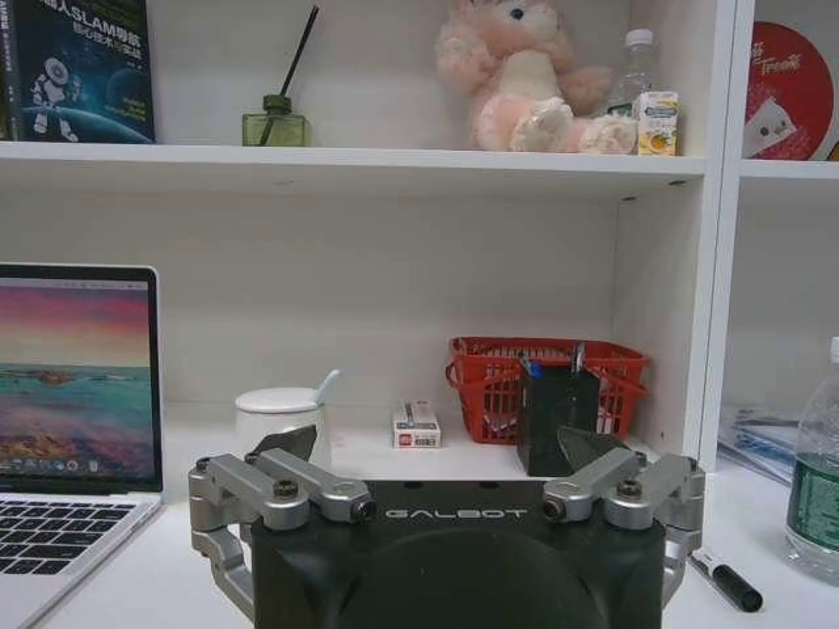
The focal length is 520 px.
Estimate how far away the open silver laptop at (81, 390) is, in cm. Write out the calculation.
Actual size ≈ 24.5 cm
Edges: (81, 266), (81, 579)
Size in the image = 579 - 266 = 313 px
Distance = focal length * actual size / size in the image = 520 * 24.5 / 313 = 40.7 cm
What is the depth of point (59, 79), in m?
0.626
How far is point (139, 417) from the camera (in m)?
0.447
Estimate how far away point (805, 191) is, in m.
0.616
